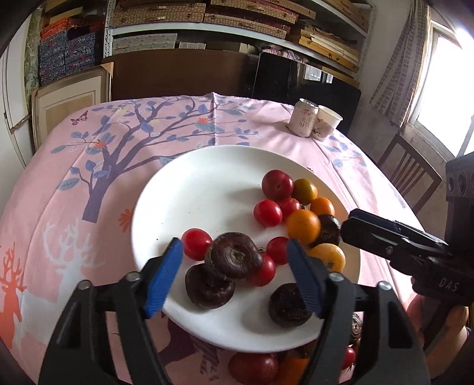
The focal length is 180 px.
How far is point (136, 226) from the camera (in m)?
0.145
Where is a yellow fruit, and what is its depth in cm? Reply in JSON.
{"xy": [333, 257], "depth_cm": 15.3}
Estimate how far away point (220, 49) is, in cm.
89.0
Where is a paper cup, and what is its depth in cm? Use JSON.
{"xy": [328, 119], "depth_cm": 39.2}
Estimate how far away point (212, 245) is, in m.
0.142
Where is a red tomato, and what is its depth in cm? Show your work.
Position in the image: (196, 241)
Endpoints: (188, 257), (201, 229)
Size in the image = √((201 − 188)² + (257 − 229)²) = 31 px
Physical size ≈ 2.8 cm
Depth = focal length × physical size ÷ size in the image = 180 × 2.8 ÷ 31 = 16.3 cm
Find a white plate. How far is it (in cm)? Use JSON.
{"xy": [209, 189], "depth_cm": 22.9}
